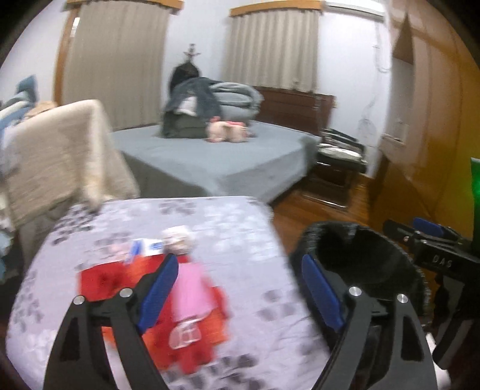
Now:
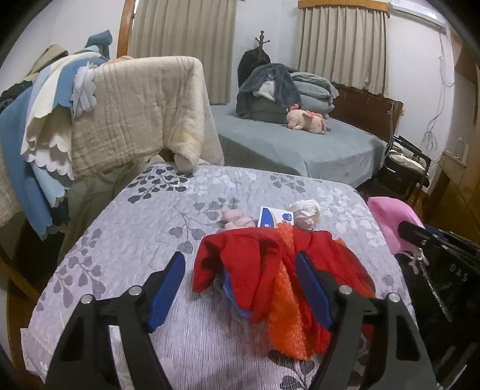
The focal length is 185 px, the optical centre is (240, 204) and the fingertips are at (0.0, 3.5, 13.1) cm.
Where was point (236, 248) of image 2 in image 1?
[87, 284]
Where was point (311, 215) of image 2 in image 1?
[175, 241]
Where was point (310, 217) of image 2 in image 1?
[175, 243]
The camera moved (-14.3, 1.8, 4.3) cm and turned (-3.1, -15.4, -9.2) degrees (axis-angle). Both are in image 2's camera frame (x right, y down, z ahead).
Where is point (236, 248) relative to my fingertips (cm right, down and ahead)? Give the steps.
Match in image 1: (87, 284)
Lens distortion: too large to triangulate
Depth by eye ≈ 15.4 cm
Right of the camera = (x - centre x) * depth / focal length = (236 - 240) * 15.4 / 185 = -0.3 cm
Down from the camera = (y - centre y) * depth / focal length = (248 - 204) * 15.4 / 185 = 3.7 cm
Offset = (right, down, depth) - fingertips = (-0.3, 3.7, 15.4) - (0.0, 3.5, 13.1) = (-0.3, 0.2, 2.3) cm
Would closing now pinch that exact spot? no
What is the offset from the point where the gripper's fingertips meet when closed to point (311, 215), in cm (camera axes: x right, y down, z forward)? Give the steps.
Match in image 1: (175, 241)
Lens distortion: too large to triangulate
Depth by eye ≈ 27.4 cm
Right of the camera ≈ 11.2 cm
Down from the camera ≈ 1.7 cm
Offset = (right, down, depth) - fingertips = (11.2, 1.7, 27.4) - (0.0, 3.5, 13.1) = (11.2, -1.8, 14.3) cm
Would closing now pinch that exact spot? no
